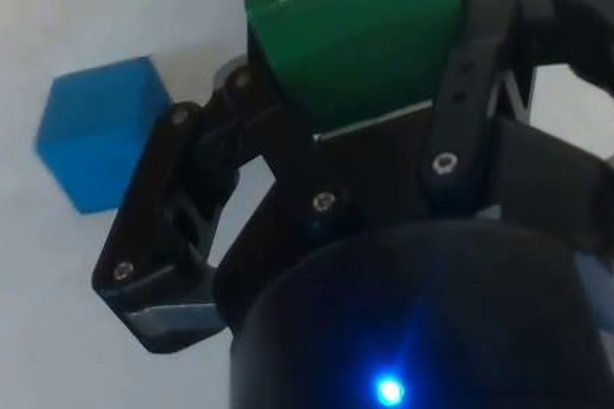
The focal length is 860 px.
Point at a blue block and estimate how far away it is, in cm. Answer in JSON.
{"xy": [103, 111], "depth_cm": 38.5}
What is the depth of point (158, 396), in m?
0.621
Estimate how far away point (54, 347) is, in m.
0.579
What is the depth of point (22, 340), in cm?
57.5
